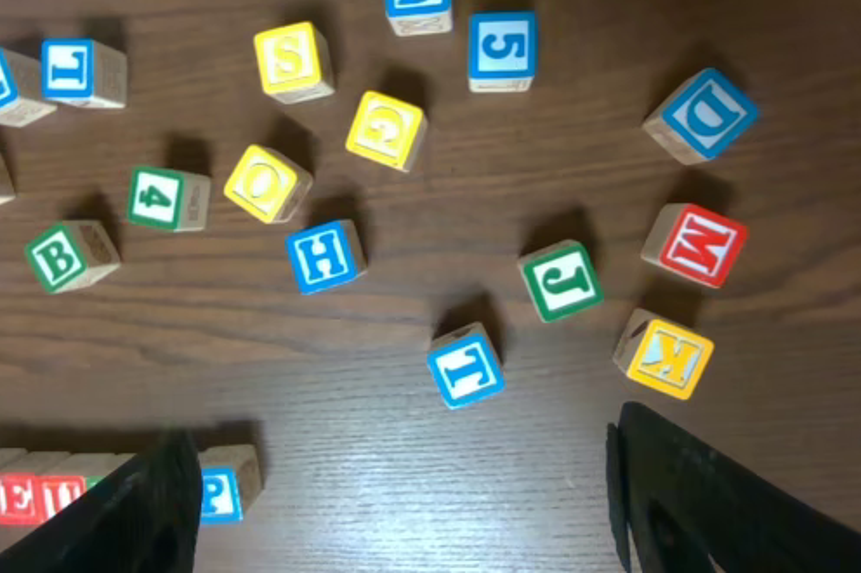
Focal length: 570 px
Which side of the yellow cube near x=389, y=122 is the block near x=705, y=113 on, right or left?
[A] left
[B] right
B

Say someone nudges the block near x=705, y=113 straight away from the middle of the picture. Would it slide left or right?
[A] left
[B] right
B

